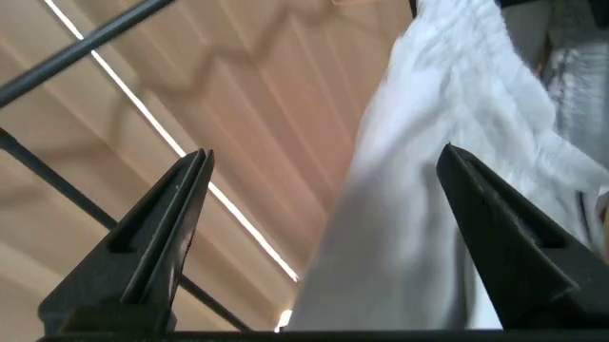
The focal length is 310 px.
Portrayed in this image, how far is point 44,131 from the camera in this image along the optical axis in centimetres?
61.9

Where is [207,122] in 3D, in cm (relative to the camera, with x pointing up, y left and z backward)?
(12.4, 23.5, -77.9)

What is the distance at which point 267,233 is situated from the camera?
38.74 inches

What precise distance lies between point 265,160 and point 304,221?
300 millimetres

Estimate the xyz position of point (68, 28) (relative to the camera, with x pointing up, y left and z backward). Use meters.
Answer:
(0.265, 0.433, -0.574)

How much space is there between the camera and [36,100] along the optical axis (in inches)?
23.54

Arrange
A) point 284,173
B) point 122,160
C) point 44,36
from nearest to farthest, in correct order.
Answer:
1. point 44,36
2. point 122,160
3. point 284,173

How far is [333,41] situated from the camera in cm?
82.2

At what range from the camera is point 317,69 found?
844mm

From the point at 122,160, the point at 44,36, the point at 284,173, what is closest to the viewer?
the point at 44,36

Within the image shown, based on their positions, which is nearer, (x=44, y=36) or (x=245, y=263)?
(x=44, y=36)

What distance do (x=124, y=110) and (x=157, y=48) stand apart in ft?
0.489

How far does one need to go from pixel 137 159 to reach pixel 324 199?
0.593m

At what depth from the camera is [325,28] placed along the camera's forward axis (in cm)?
79.5

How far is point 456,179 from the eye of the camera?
0.136 m

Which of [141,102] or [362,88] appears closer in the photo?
[141,102]

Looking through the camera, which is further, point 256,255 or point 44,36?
point 256,255

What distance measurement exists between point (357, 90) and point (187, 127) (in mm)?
496

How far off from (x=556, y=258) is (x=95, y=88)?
2.446ft

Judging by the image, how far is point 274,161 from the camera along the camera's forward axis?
922mm

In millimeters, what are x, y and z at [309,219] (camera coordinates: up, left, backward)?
(-169, -26, -1100)

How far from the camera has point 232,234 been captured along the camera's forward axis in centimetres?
93.9

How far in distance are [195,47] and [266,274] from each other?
757mm
